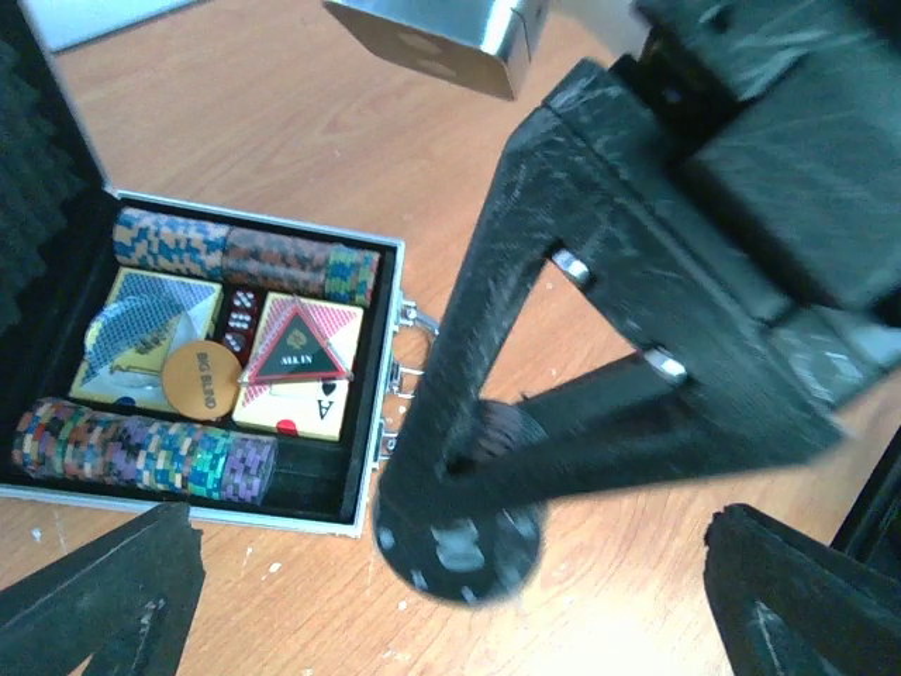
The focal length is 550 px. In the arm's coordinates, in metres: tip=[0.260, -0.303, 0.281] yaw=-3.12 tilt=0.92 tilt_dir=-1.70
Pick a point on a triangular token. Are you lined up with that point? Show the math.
Triangular token: at (296, 352)
Where the gripper would land if lowered vertically: (429, 557)
Error right in the image ≈ -0.057 m
Error up in the image ≈ 0.140 m
Image right, in the arm's axes = (cos(yaw), sin(yaw)) = (cos(-3.12), sin(-3.12)) = (-1.000, -0.022)
Image up, in the arm's axes = (-sin(yaw), cos(yaw)) = (0.022, -1.000)
Move = error right × image right + error up × image up = -0.057 × (-1.000, -0.022) + 0.140 × (0.022, -1.000) = (0.060, -0.139) m
Goal = tip + move = (0.260, -0.303) + (0.060, -0.139) = (0.320, -0.442) m
Length of the move = √(0.060² + (-0.139)²) = 0.151 m
Lined up (within 0.02 m)? 0.151 ≥ 0.02, so no
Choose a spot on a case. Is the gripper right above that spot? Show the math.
Case: at (48, 309)
Where the gripper would land if lowered vertically: (429, 557)
Error right in the image ≈ -0.204 m
Error up in the image ≈ 0.151 m
Image right, in the arm's axes = (cos(yaw), sin(yaw)) = (cos(-3.12), sin(-3.12)) = (-1.000, -0.022)
Image up, in the arm's axes = (-sin(yaw), cos(yaw)) = (0.022, -1.000)
Move = error right × image right + error up × image up = -0.204 × (-1.000, -0.022) + 0.151 × (0.022, -1.000) = (0.207, -0.147) m
Goal = tip + move = (0.260, -0.303) + (0.207, -0.147) = (0.467, -0.450) m
Length of the move = √(0.207² + (-0.147)²) = 0.254 m
Lined up (within 0.02 m)? 0.254 ≥ 0.02, so no
